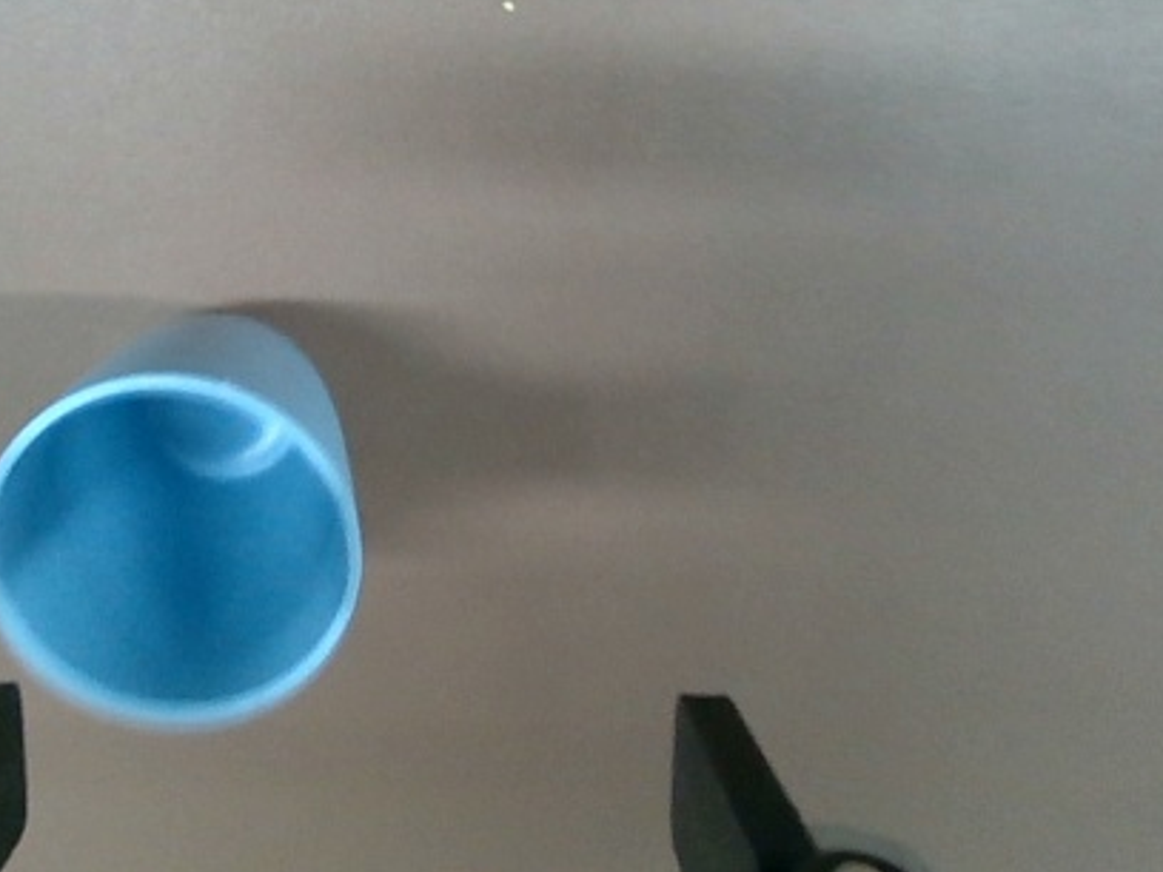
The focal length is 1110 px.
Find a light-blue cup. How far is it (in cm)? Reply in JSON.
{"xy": [166, 525], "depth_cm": 30.7}
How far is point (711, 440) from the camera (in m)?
0.342
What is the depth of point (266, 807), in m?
0.367
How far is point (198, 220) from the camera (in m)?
0.314
